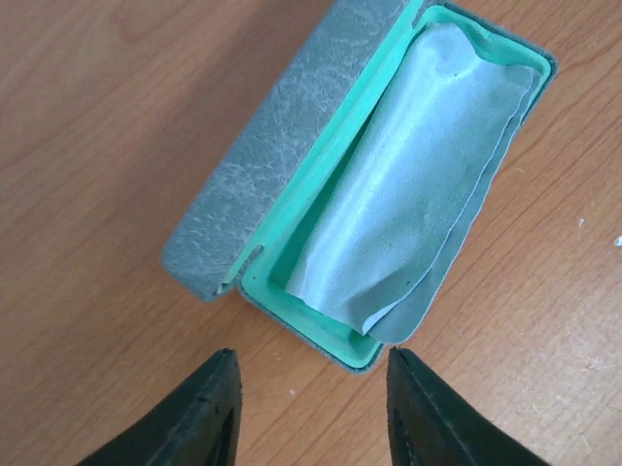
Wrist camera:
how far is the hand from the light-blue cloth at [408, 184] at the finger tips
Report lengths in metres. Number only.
0.095
